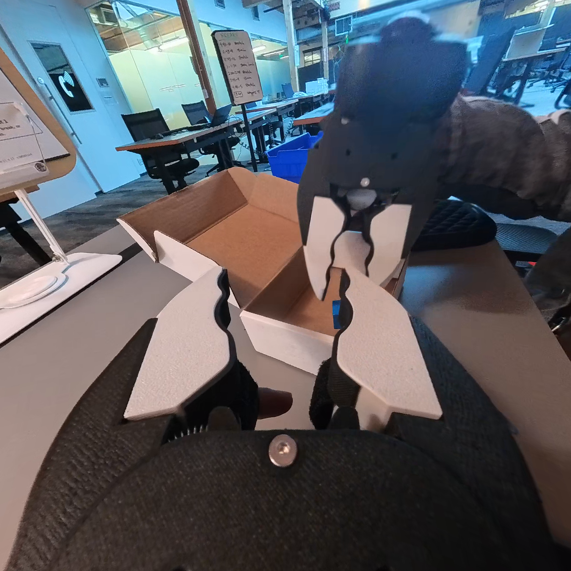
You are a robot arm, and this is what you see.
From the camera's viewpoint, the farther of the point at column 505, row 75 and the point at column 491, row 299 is the point at column 505, row 75.
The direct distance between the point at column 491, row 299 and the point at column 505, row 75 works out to twenty-one feet.
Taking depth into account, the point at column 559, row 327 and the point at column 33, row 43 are twenty feet apart.
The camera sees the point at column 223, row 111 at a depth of eight feet.
